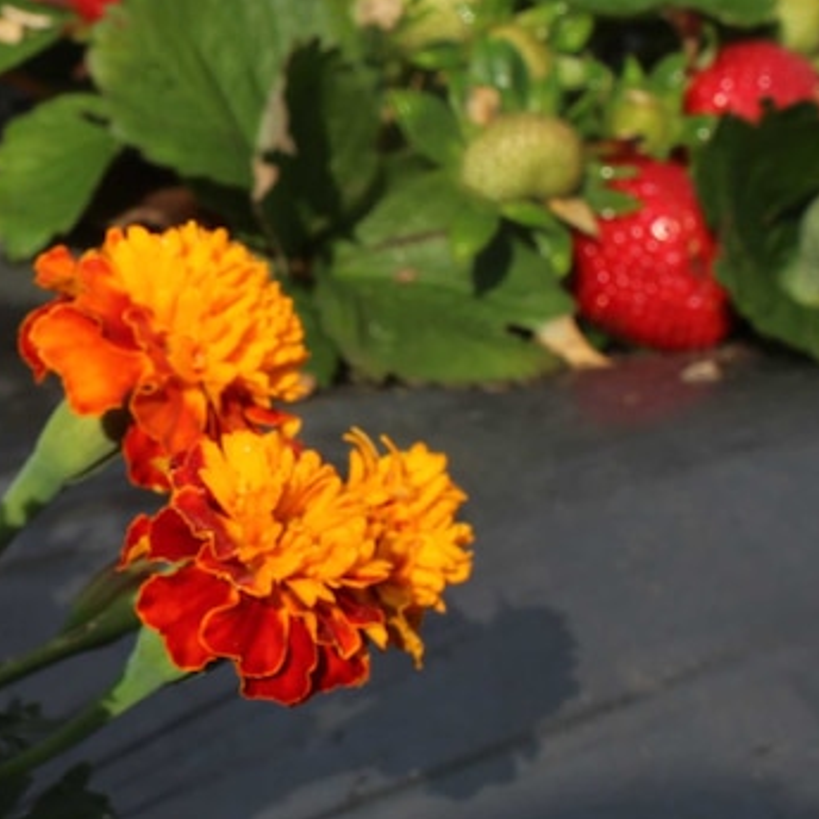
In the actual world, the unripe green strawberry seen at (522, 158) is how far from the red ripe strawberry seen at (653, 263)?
3.1 centimetres
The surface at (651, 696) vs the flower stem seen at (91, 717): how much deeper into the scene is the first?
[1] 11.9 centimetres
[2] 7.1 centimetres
1
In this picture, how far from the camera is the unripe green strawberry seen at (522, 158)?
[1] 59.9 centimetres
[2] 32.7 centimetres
1
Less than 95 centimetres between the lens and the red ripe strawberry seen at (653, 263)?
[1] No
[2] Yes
2
